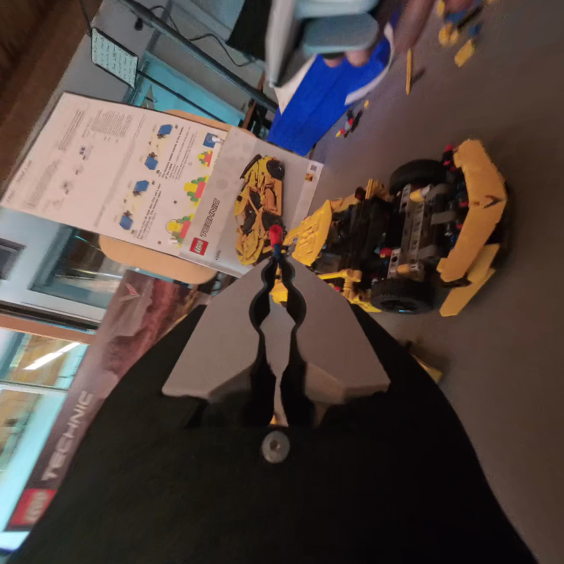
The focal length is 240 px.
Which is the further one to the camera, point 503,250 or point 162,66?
point 162,66

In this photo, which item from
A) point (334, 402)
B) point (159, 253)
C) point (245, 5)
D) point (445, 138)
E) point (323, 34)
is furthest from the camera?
point (245, 5)

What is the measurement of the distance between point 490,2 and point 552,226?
26.2cm

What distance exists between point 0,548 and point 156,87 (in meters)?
5.90

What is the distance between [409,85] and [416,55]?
57 mm

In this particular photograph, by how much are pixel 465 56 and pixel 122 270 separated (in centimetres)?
421.9

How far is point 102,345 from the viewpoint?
1.291 ft

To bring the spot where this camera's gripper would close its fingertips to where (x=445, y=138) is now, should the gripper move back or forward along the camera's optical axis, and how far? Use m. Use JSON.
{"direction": "forward", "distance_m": 0.069}

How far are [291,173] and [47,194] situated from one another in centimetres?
48.6

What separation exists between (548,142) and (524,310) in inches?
4.31

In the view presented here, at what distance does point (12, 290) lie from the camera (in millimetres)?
2885

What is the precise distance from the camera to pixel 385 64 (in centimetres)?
37.4

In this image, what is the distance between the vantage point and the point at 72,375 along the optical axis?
336.5 cm

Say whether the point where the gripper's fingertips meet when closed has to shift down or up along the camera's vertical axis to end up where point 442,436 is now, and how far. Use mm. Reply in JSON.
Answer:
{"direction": "down", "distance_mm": 50}

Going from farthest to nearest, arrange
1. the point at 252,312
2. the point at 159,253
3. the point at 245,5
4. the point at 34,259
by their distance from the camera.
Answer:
the point at 34,259
the point at 245,5
the point at 159,253
the point at 252,312

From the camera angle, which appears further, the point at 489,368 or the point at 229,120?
the point at 229,120

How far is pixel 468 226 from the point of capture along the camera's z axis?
0.454 ft

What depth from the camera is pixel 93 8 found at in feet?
10.43

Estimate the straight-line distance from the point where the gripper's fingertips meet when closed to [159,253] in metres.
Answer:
0.38

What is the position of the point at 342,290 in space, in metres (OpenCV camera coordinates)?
(0.054, 0.008, 0.208)

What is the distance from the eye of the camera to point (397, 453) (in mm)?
49

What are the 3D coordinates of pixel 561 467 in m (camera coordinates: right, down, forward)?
(0.122, 0.081, 0.104)

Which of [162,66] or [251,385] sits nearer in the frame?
[251,385]

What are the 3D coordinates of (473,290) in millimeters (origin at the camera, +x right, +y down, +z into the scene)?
(120, 5, 148)

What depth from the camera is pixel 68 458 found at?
0.35 meters

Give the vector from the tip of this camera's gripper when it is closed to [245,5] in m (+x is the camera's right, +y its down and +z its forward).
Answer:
(-0.172, -1.277, 0.952)

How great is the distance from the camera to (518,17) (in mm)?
196
